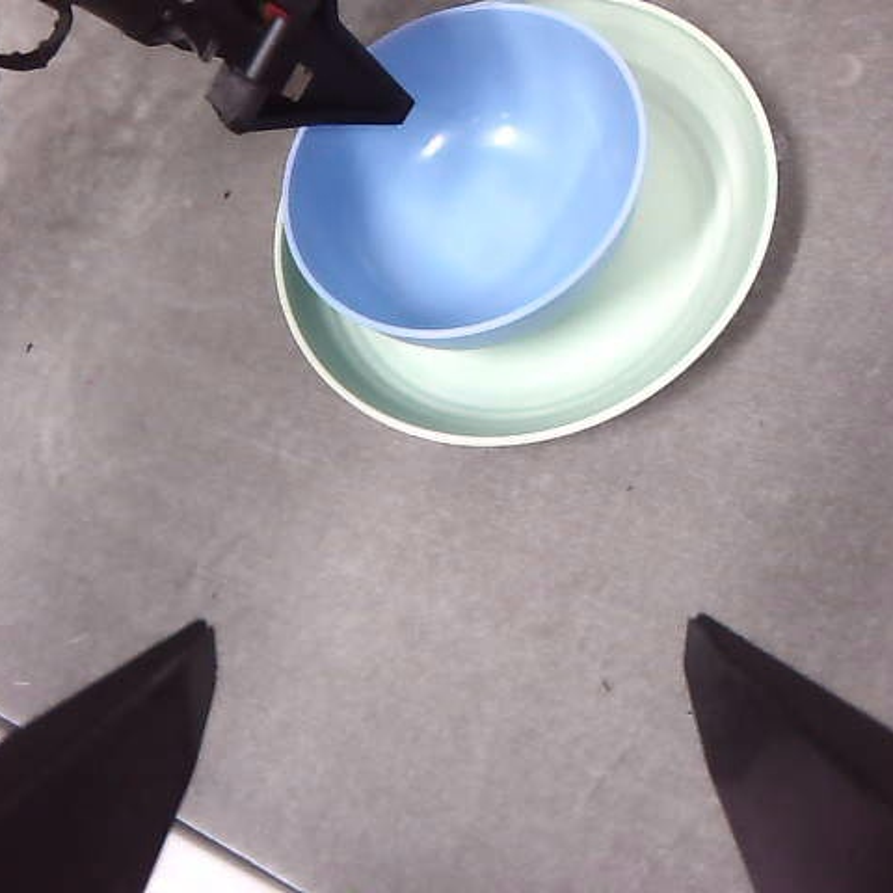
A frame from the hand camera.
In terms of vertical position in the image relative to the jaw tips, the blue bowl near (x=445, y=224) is further up.
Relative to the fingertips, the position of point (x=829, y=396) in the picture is higher.
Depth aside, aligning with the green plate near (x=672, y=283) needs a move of 0.087 m right and 0.011 m up.
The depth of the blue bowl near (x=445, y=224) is 0.371 m.
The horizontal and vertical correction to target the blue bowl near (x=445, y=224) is 0.002 m left and 0.029 m up.
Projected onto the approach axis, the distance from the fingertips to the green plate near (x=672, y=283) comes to 0.227 m.
